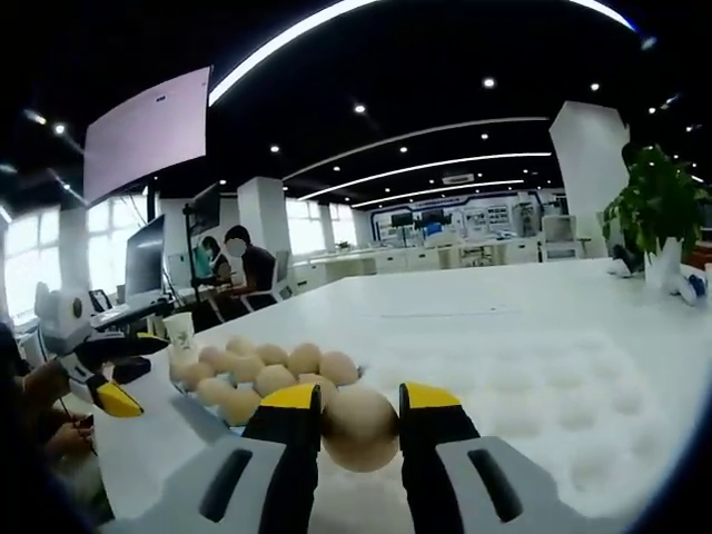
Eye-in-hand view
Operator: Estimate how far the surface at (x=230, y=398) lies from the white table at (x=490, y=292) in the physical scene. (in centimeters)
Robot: They're about 59.4 centimeters apart.
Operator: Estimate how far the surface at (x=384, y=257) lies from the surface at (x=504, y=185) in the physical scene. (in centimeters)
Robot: They're about 426.0 centimeters apart.
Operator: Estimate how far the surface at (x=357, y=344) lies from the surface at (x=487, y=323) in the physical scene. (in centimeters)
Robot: They're about 23.3 centimeters apart.
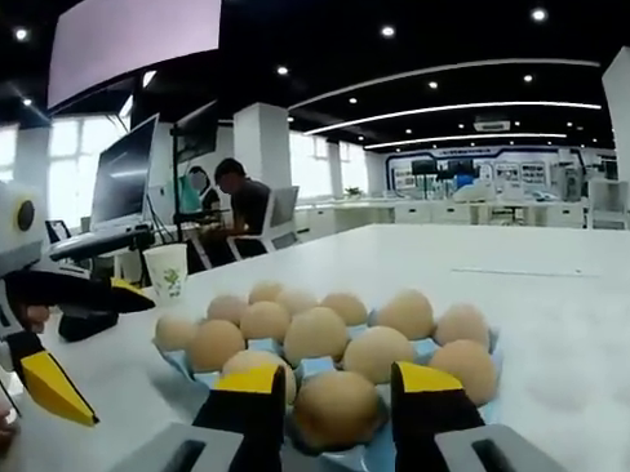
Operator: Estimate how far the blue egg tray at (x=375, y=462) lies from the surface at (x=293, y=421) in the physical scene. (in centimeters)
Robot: They're about 4.2 centimeters apart.
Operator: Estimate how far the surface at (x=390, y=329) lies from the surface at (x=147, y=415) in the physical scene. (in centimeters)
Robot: They're about 18.2 centimeters apart.
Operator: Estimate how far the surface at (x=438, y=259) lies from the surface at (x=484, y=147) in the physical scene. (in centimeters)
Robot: They're about 608.0 centimeters apart.
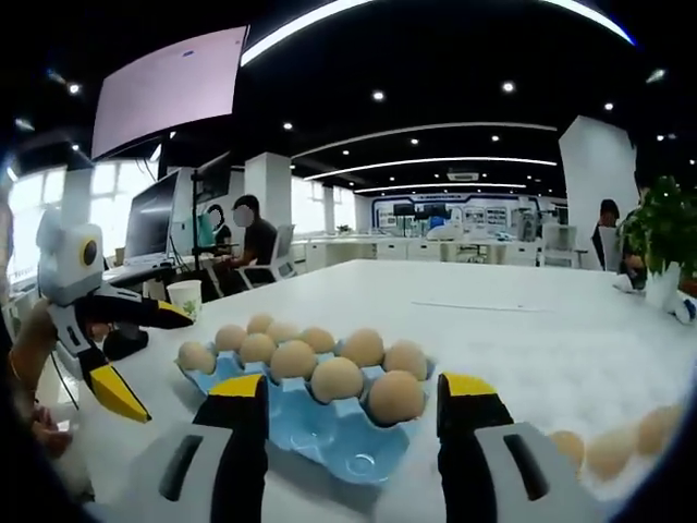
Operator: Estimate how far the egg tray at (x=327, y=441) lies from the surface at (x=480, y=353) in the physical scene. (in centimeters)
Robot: They're about 16.9 centimeters apart.
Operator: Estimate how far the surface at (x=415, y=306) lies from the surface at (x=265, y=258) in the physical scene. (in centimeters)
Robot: They're about 172.5 centimeters apart.
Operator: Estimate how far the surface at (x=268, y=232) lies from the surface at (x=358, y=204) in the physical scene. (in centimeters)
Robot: They're about 426.0 centimeters apart.
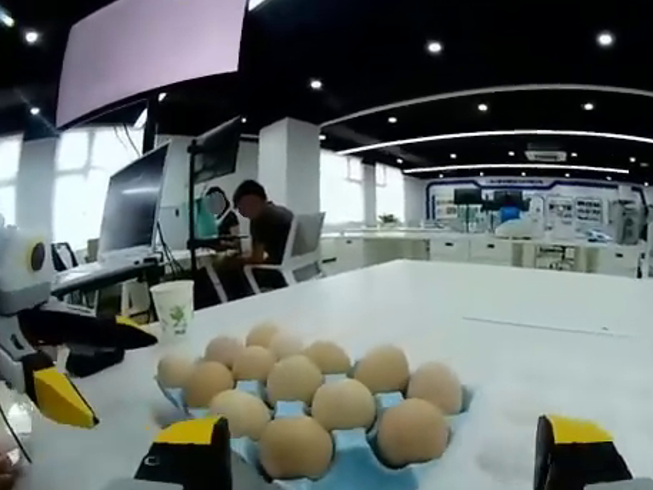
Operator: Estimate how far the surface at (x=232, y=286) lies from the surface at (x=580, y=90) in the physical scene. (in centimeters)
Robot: They're about 470.3 centimeters apart.
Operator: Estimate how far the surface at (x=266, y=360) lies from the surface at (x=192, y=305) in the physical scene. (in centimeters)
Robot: They're about 25.6 centimeters apart.
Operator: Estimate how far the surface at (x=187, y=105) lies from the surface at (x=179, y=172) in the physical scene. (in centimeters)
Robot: They're about 113.0 centimeters apart.
